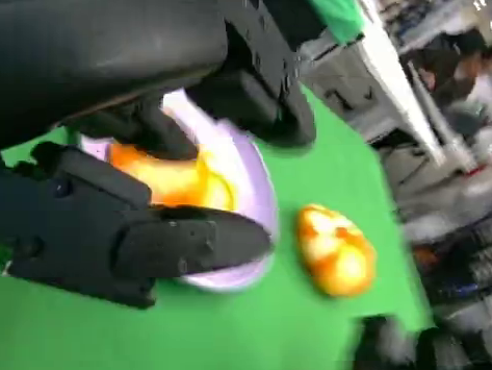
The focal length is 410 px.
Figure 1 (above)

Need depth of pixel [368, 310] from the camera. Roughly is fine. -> Approx. 19in.
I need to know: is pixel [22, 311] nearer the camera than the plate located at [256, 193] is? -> Yep.
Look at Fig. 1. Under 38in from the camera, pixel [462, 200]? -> Nope.
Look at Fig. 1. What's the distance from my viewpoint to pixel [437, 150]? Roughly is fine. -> Approx. 50in.
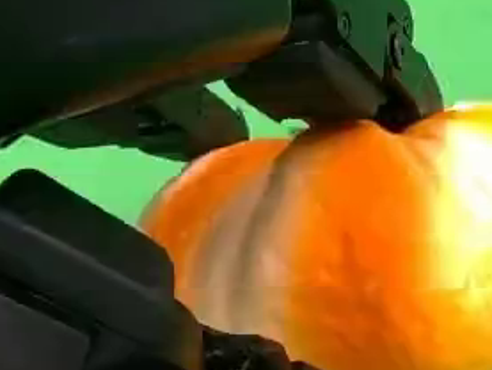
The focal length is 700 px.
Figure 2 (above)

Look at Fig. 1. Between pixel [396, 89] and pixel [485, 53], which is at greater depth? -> Pixel [485, 53].
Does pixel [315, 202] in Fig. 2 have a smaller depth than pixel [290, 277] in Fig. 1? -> Yep.
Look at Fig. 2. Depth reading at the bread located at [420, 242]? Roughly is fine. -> Approx. 5in.
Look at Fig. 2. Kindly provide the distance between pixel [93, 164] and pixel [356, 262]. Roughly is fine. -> Approx. 8in.
